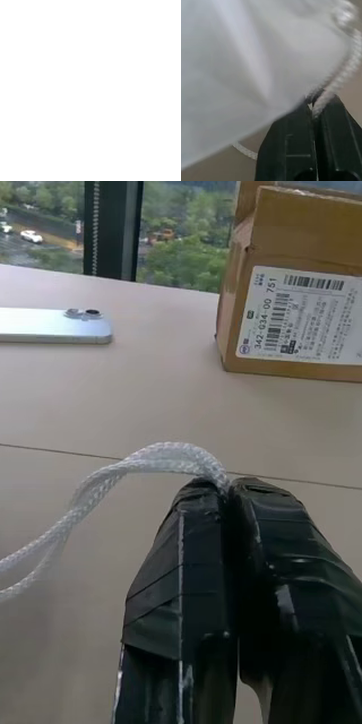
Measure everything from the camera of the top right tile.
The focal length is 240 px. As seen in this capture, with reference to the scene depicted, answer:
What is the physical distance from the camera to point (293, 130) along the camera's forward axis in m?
0.067

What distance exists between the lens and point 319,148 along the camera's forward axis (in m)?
0.070

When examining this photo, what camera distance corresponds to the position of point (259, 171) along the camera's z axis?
2.42 inches

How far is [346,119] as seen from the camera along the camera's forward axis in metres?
0.070

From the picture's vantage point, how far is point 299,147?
0.208ft

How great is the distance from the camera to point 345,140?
2.54 inches

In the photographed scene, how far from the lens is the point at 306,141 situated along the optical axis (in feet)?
0.211

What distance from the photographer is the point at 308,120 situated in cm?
7.0
